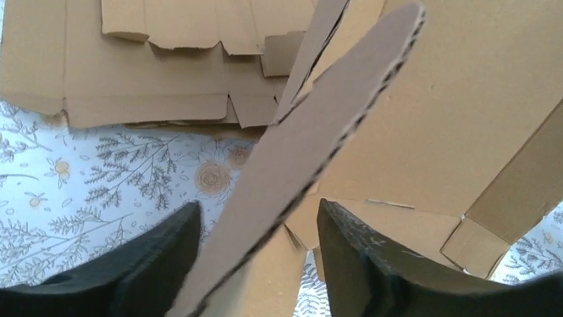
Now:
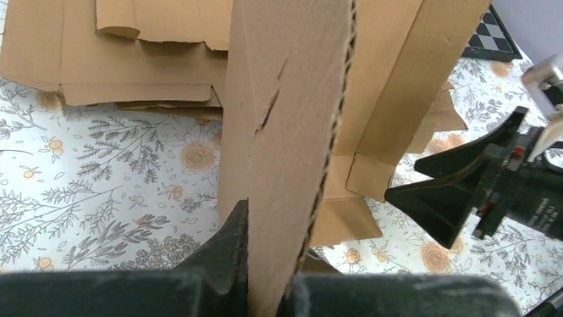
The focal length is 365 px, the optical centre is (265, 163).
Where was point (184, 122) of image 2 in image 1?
[199, 138]
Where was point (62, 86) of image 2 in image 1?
[66, 101]
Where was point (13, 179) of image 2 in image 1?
[19, 207]
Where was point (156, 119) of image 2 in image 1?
[167, 136]
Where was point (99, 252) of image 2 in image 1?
hidden
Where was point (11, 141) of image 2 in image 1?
[15, 164]
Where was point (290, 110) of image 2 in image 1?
moved
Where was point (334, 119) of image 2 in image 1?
moved
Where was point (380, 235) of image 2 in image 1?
hidden
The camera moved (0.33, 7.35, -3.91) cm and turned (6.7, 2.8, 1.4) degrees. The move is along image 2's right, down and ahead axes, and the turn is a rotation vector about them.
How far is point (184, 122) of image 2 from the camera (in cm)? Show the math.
Same point in image 1: (199, 138)
Lens distortion: small
With the camera's turn undone = (199, 138) rotated by (-6.7, -2.8, -1.4) degrees = (180, 183)
Disparity in y = 183 − 122 = 61 px
Pixels from centre = 183 − 163 = 20 px
Depth = (focal length × move down − pixels from centre × move ahead) / disparity = (365 × 7.35 − 20 × (-3.91)) / 61 = (2682.75 − (-78.2)) / 61 = 2760.95 / 61 = 45.3 cm
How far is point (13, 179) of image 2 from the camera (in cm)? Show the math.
Same point in image 1: (19, 207)
Lens distortion: small
With the camera's turn undone = (19, 207) rotated by (-6.7, -2.8, -1.4) degrees = (-12, 260)
Disparity in y = 260 − 179 = 81 px
Pixels from centre = 260 − 163 = 97 px
Depth = (focal length × move down − pixels from centre × move ahead) / disparity = (365 × 7.35 − 97 × (-3.91)) / 81 = (2682.75 − (-379.27)) / 81 = 3062.02 / 81 = 37.8 cm
